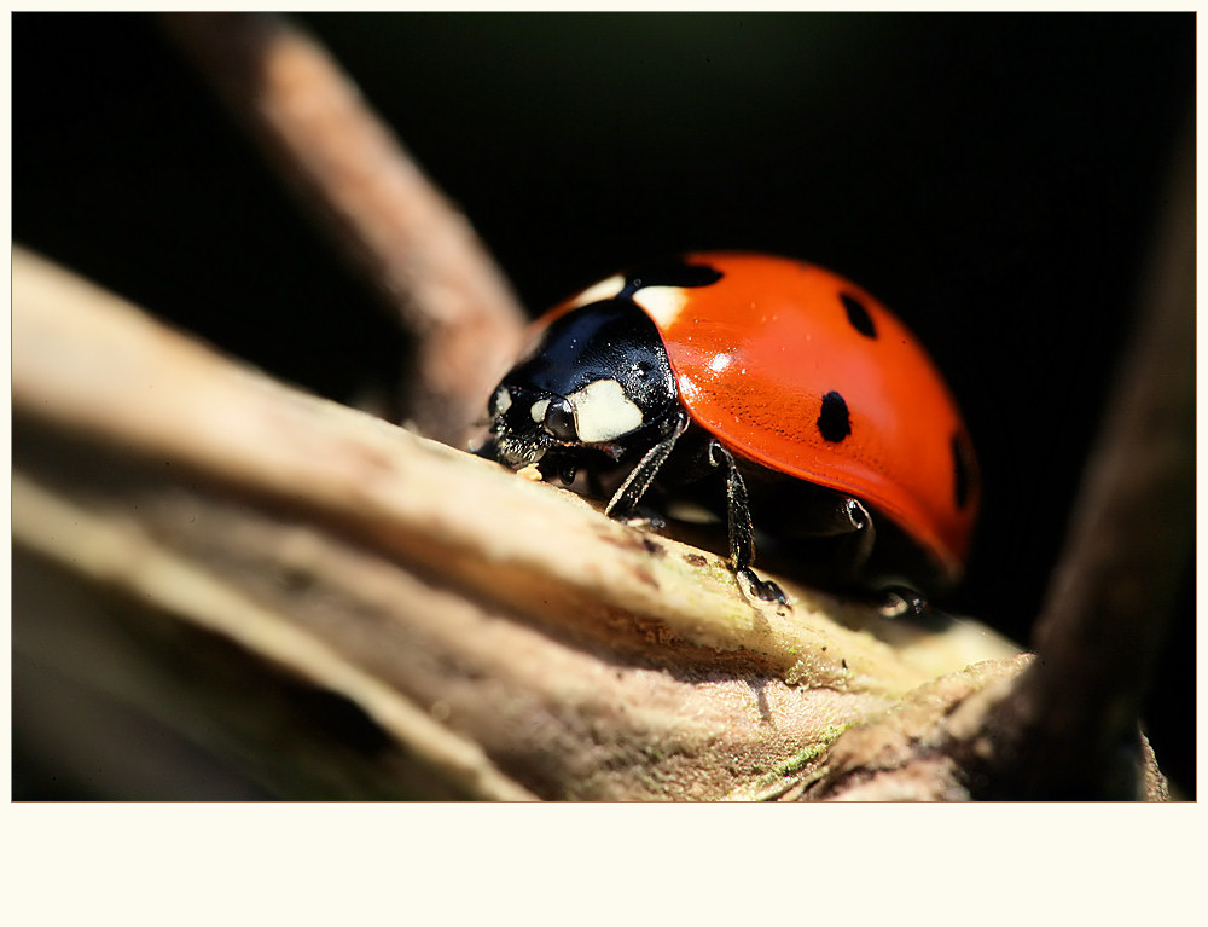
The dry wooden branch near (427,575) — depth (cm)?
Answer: Approx. 1.7 cm.
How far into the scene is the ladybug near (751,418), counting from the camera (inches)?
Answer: Approx. 0.8 in.
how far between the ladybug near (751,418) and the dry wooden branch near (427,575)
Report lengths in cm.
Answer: Approx. 0.6 cm.
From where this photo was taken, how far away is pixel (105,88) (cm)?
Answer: Approx. 2.5 cm.
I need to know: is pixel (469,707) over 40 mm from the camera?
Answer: Nope.
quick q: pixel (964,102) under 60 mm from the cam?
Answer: Yep.
